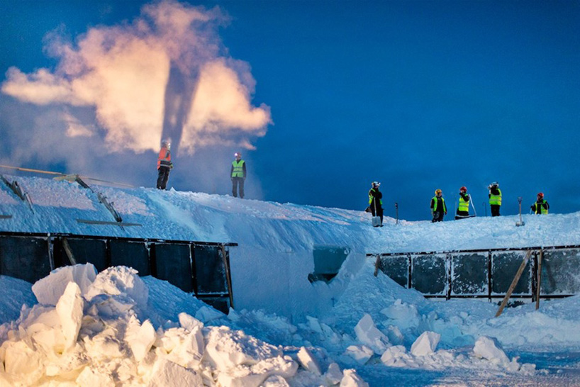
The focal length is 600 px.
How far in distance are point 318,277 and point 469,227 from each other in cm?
547

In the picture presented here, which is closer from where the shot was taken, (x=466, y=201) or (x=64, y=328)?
(x=64, y=328)

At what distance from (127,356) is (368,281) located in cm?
1024

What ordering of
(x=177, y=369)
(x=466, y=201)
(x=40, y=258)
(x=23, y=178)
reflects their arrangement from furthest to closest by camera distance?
(x=466, y=201), (x=23, y=178), (x=40, y=258), (x=177, y=369)

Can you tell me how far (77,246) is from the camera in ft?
35.4

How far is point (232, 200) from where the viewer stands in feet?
58.4

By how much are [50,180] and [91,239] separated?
3.17 metres

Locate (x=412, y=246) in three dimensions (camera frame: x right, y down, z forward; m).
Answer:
(3.66, 1.58, 17.83)

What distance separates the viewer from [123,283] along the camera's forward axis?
810 centimetres

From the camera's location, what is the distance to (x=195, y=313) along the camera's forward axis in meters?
10.4

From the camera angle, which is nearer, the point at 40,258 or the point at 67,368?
the point at 67,368

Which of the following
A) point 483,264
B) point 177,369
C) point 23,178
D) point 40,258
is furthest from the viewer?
point 483,264

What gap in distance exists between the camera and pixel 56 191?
12.8 m

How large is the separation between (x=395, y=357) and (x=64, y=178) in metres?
8.67

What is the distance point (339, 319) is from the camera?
47.2 feet

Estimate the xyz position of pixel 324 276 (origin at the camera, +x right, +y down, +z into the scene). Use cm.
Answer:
(91, 221, 1582)

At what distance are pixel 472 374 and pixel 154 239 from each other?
6664mm

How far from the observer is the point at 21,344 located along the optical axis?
6641 millimetres

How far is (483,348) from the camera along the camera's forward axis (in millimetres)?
9070

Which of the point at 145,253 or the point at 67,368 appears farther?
the point at 145,253

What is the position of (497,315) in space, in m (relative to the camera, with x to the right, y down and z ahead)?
(4.92, 2.90, 14.12)

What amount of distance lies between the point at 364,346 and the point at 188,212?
6.64 meters

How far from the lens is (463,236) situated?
1758 cm
